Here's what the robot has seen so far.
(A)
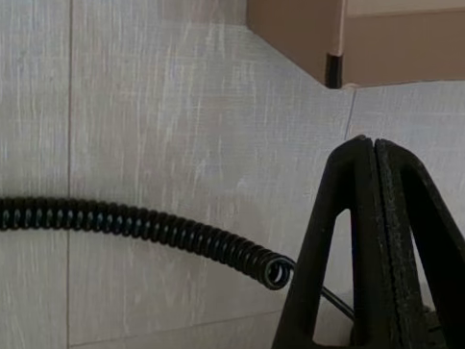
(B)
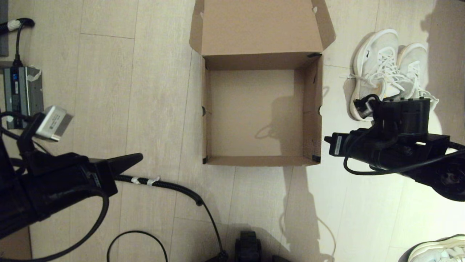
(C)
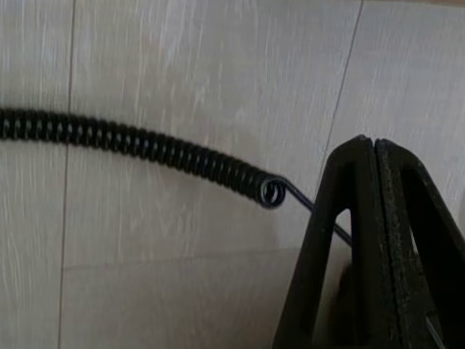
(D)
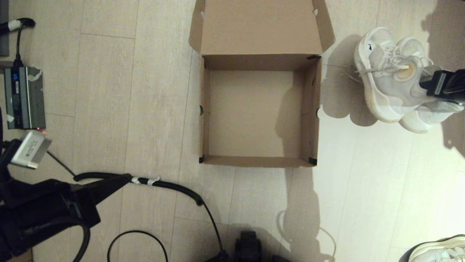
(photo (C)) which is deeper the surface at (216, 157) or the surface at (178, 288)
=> The surface at (178, 288)
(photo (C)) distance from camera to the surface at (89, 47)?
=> Approximately 400 millimeters
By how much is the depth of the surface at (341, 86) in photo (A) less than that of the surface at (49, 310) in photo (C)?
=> 179 millimeters
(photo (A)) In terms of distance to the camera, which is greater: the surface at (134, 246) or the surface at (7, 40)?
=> The surface at (134, 246)
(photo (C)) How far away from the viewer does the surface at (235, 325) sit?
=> Approximately 552 millimeters
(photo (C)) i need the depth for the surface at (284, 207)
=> Approximately 509 millimeters
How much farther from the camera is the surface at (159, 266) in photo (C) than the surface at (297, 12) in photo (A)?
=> 175 millimeters
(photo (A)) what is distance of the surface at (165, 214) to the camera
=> Approximately 407 millimeters
